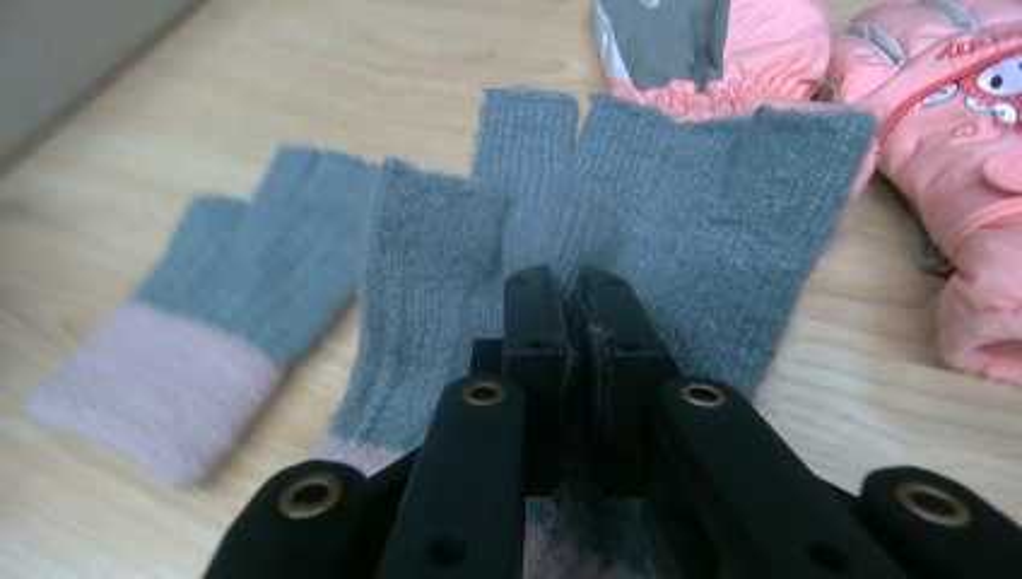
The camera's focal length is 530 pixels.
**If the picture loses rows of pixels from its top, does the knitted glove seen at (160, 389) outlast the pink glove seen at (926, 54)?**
yes

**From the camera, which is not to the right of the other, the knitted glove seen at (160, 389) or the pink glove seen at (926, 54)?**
the knitted glove

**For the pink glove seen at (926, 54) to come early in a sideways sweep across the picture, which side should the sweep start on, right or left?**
right

